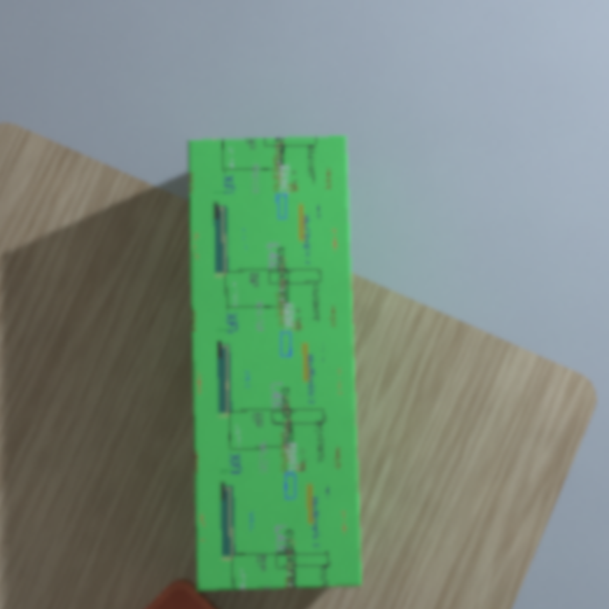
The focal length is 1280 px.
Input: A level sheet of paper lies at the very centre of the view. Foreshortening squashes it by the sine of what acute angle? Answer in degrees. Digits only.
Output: 85
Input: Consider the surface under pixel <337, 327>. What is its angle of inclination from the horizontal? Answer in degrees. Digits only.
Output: 0
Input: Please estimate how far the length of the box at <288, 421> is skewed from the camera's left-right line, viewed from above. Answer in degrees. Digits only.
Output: 88
